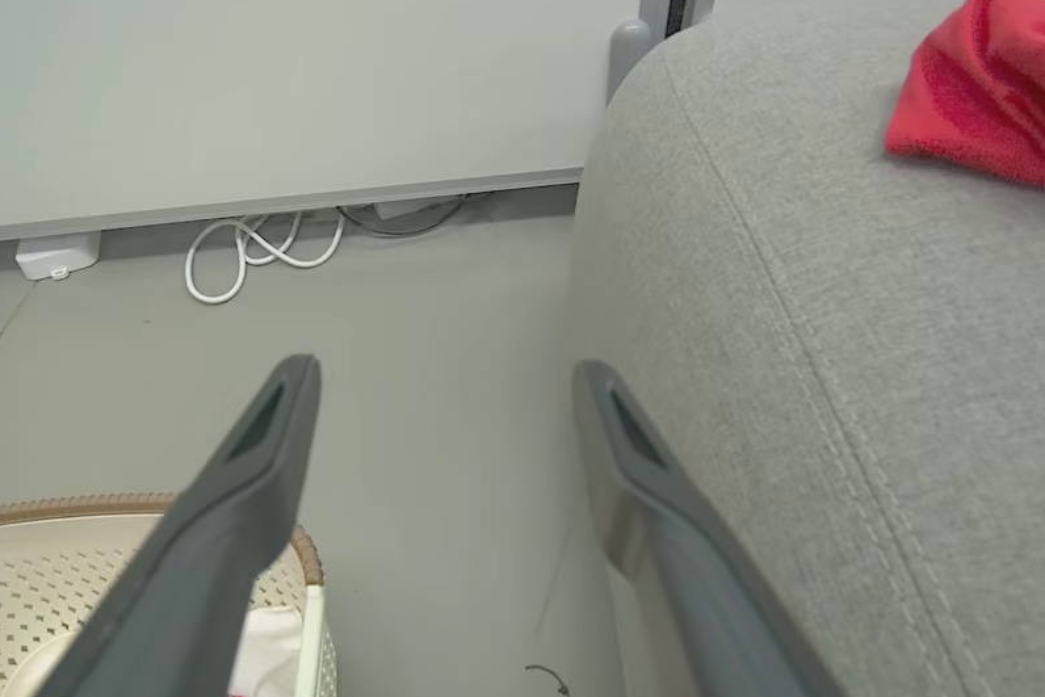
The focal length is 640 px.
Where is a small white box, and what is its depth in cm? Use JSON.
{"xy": [53, 255], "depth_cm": 80.5}
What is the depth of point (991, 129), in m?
0.206
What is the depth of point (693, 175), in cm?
28.6
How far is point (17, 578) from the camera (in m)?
0.426
